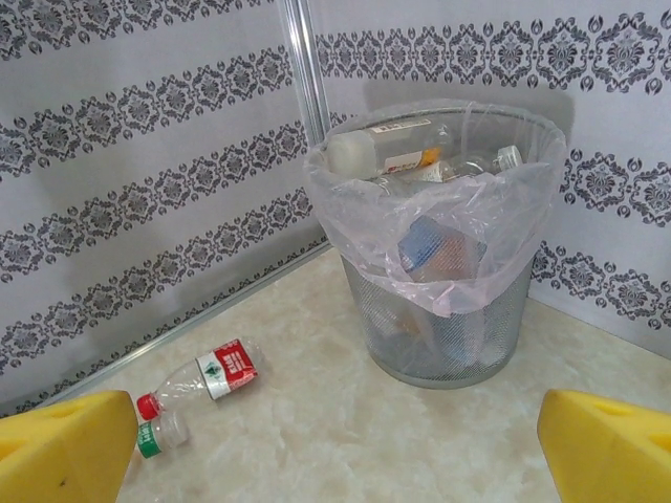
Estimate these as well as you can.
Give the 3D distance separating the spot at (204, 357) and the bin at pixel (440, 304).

13.7 inches

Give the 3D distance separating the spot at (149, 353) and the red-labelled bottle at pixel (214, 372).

7.2 inches

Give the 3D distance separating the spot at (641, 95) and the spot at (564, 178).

4.7 inches

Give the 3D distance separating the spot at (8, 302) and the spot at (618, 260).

32.9 inches

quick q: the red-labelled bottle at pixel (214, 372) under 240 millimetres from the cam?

no

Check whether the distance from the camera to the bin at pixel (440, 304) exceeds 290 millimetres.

yes

